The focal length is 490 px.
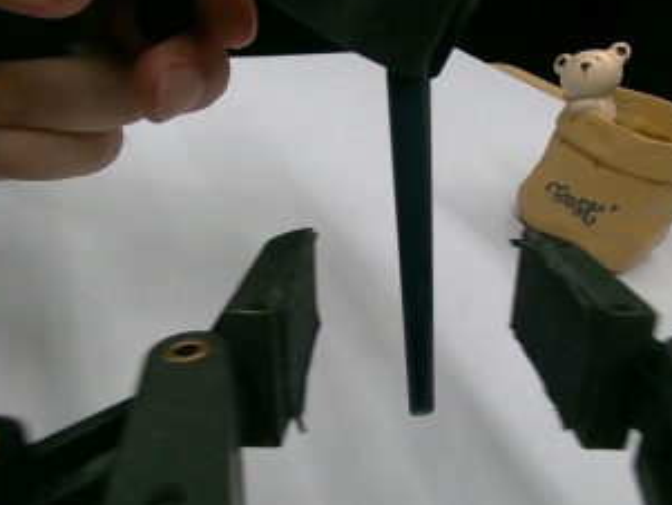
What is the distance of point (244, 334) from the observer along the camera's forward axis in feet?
0.239

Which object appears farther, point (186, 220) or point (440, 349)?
point (186, 220)

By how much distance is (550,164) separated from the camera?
0.832 feet

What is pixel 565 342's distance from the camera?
0.077m

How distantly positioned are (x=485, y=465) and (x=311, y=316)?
0.354 ft

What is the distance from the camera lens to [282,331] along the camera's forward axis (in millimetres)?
75

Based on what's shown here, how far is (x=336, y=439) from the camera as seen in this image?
0.550 ft

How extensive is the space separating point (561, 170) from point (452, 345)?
116 millimetres

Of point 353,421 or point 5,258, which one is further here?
point 5,258

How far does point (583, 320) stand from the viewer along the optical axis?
2.83 inches

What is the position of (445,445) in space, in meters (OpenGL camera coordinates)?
(0.038, -0.068, -0.167)

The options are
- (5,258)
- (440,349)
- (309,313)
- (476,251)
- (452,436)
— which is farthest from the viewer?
(476,251)

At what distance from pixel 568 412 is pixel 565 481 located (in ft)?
0.342

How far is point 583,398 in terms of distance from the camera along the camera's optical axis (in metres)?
0.073

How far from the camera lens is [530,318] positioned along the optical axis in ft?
0.300

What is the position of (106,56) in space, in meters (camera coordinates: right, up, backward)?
(-0.062, 0.053, -0.137)

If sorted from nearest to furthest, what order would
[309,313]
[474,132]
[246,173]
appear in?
1. [309,313]
2. [246,173]
3. [474,132]

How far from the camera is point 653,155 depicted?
0.690 ft

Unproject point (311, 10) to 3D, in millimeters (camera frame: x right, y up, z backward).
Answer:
(-4, 38, -76)

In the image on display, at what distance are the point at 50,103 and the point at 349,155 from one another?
0.223 metres

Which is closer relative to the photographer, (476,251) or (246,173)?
(476,251)

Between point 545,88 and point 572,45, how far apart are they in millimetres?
953

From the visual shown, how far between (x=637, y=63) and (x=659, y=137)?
131.7cm
